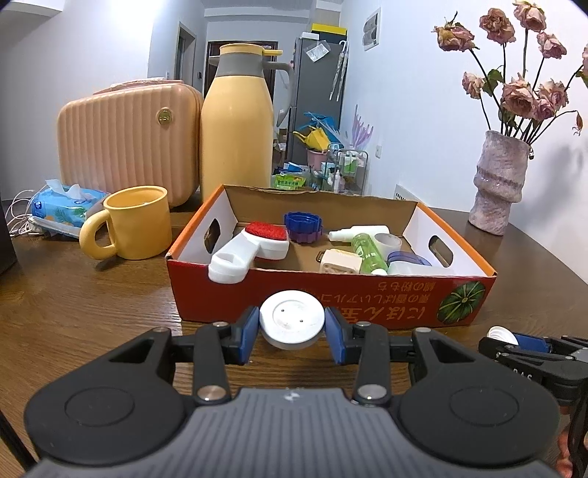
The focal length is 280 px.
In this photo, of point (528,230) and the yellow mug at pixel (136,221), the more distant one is point (528,230).
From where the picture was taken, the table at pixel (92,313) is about twenty-three centimetres away.
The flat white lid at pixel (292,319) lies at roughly thirteen centimetres from the camera.
